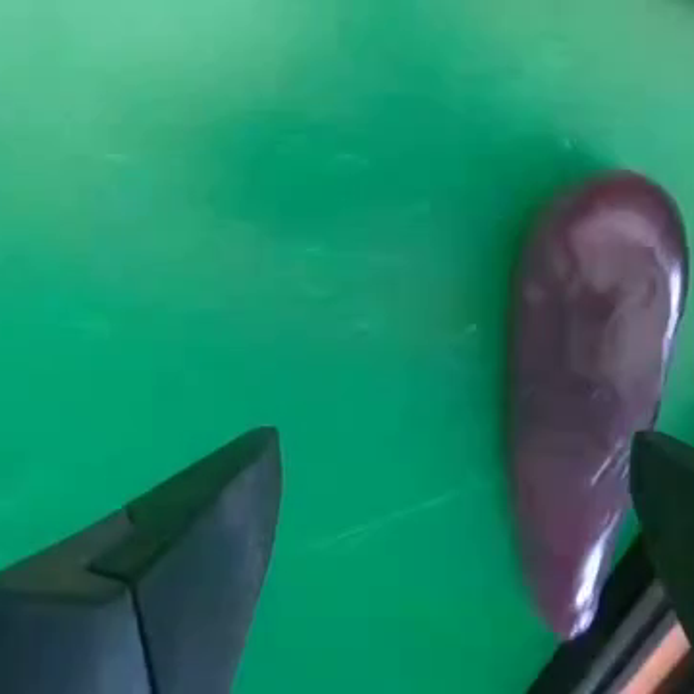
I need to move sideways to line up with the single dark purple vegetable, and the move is 1.5 inches to the right.
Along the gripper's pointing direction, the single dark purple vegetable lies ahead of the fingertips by 1.9 inches.
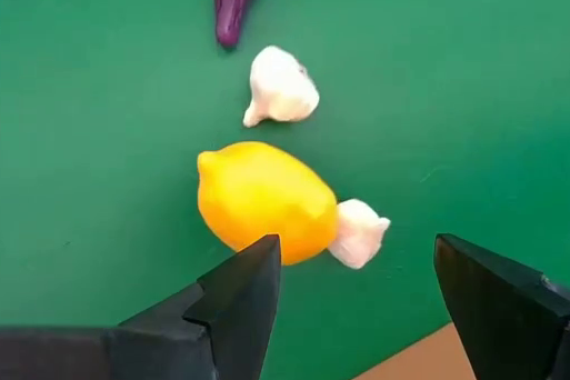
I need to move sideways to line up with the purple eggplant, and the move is 2.1 inches to the left.
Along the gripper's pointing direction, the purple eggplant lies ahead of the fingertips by 3.6 inches.
